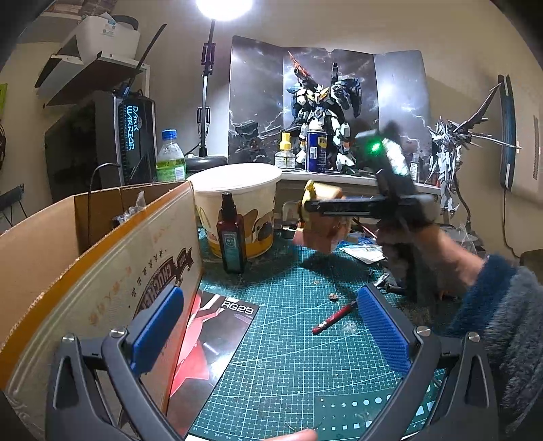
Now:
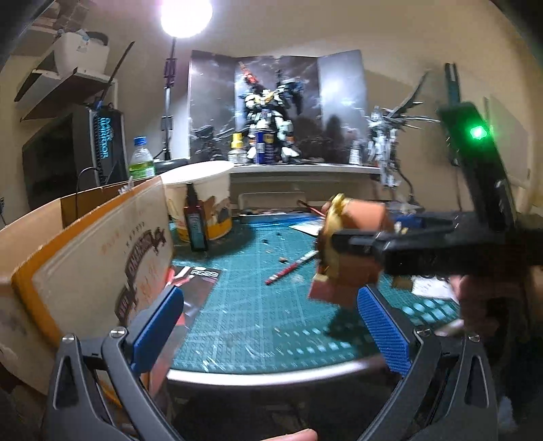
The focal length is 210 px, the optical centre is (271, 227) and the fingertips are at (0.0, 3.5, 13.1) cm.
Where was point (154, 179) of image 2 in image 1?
[183, 186]
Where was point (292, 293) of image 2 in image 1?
[342, 347]
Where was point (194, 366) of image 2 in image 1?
[217, 435]
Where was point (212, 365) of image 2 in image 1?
[239, 439]
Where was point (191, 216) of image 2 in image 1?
[227, 234]
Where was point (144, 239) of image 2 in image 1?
[164, 270]
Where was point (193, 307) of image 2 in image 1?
[220, 355]
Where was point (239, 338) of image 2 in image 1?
[274, 406]
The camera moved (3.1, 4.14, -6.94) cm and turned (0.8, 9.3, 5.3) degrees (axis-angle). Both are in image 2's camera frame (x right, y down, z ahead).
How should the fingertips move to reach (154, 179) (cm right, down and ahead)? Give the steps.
In image 1: (183, 186)
Lens distortion: too large to triangulate
Depth by eye ≈ 29.0 cm
Right of the camera ≈ -18.4 cm
Down from the camera ≈ -7.6 cm
From the fingertips = (right, down, depth) − fingertips = (-18.4, -7.6, 29.0) − (0.0, 3.5, 13.1) = (-18.4, -11.1, 15.9) cm
If I closed now, would that point be between the fingertips? no
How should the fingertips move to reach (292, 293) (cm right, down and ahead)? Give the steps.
In image 1: (342, 347)
Lens distortion: too large to triangulate
Depth by eye ≈ 27.6 cm
Right of the camera ≈ 2.9 cm
Down from the camera ≈ 8.9 cm
From the fingertips = (right, down, depth) − fingertips = (2.9, 8.9, 27.6) − (0.0, 3.5, 13.1) = (2.9, 5.4, 14.5) cm
If I closed now, would that point be between the fingertips? no
